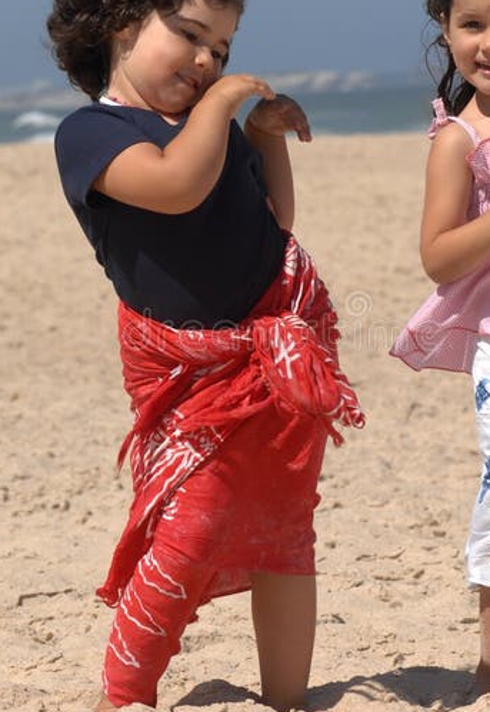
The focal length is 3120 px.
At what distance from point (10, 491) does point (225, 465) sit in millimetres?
4618

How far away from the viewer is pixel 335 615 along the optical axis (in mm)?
8154

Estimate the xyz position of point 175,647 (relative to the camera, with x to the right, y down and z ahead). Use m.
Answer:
(-0.15, 0.60, 6.47)

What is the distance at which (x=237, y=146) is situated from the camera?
6434 mm

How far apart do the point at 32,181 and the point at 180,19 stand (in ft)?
77.5

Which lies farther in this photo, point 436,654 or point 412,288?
point 412,288

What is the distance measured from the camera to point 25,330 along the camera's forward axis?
59.7ft

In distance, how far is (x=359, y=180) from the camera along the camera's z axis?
28.5m

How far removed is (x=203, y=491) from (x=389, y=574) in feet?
8.49

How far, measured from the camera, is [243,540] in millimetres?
6424

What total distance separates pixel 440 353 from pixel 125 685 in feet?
3.46

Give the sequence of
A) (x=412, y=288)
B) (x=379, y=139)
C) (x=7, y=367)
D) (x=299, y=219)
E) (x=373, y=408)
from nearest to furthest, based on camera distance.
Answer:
(x=373, y=408) → (x=7, y=367) → (x=412, y=288) → (x=299, y=219) → (x=379, y=139)

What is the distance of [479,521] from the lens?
21.5ft

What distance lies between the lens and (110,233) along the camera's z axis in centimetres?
635

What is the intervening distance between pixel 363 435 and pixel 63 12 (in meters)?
6.10

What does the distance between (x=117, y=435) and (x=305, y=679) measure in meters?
6.18

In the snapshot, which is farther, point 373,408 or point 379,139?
point 379,139

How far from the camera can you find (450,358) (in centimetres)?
685

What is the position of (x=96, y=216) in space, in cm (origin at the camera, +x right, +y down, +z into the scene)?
(-30, -28, 633)

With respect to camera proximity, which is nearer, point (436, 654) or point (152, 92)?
point (152, 92)

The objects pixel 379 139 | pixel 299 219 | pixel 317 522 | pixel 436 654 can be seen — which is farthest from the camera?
pixel 379 139

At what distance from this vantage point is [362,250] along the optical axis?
22.4 metres

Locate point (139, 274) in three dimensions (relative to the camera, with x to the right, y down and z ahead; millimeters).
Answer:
(-216, -166, 6361)
